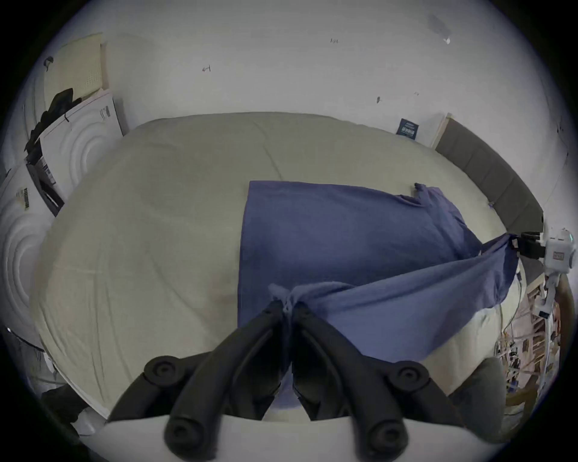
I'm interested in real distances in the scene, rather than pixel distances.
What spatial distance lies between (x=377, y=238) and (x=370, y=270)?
0.072 metres

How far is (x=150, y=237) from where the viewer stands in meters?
0.233

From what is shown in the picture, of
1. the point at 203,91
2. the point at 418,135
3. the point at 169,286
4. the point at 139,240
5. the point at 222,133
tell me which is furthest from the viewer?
the point at 418,135

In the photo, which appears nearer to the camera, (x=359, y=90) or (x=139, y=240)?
(x=139, y=240)

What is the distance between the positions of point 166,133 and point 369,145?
829mm

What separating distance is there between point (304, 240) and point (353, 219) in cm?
11.2

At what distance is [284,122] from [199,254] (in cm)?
65.5

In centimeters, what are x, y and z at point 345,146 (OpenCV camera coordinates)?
(19.4, -29.7, 52.8)

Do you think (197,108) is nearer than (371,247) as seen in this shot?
No

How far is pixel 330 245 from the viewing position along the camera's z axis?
26.6cm

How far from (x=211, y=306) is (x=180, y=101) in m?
1.095

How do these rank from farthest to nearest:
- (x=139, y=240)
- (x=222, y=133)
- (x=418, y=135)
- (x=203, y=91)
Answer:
1. (x=418, y=135)
2. (x=203, y=91)
3. (x=222, y=133)
4. (x=139, y=240)

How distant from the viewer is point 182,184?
1.044 ft

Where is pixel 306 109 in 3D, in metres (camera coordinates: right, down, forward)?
(0.098, -0.689, 0.806)

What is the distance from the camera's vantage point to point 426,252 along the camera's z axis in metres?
0.276

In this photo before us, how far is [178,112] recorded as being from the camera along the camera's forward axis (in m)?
0.706

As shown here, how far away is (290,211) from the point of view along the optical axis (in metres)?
0.299

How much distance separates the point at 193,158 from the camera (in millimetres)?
383

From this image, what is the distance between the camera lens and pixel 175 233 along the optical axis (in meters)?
0.246

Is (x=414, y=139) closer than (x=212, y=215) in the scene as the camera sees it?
No

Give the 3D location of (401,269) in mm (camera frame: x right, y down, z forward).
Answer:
(194, 65, 250)

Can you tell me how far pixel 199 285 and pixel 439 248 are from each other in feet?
1.529

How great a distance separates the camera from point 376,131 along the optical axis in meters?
0.782
